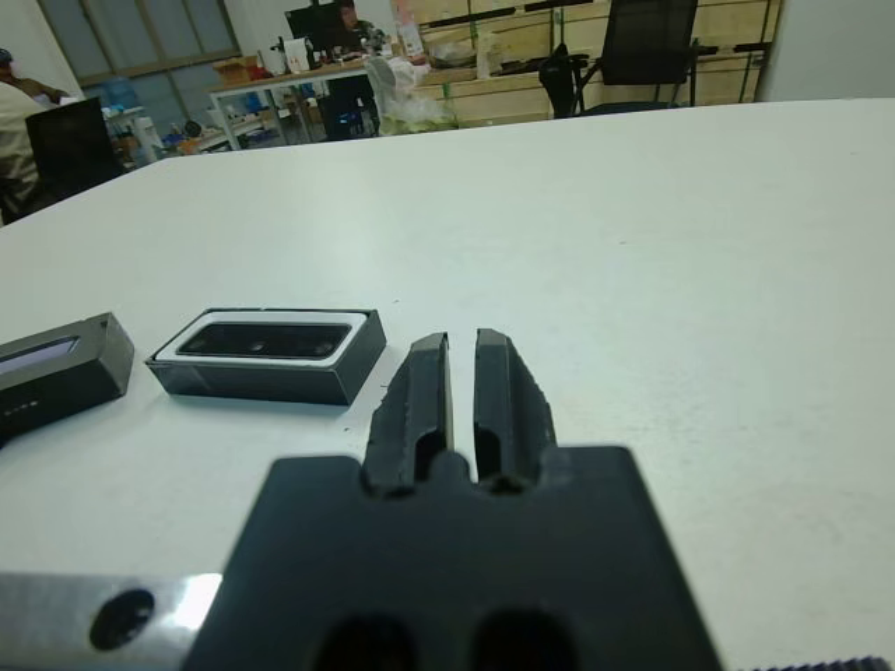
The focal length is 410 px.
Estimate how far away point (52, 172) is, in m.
1.546
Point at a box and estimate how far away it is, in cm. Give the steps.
Position in the image: (225, 355)
Endpoints: (154, 353), (377, 358)
Apparent size = √((377 - 154)² + (358 - 353)²) = 223 px
Actual size ≈ 10.7 cm
Depth = focal length · actual size / apparent size = 410 · 10.7 / 223 = 19.7 cm
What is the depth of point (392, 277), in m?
0.278
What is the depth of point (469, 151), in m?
0.511
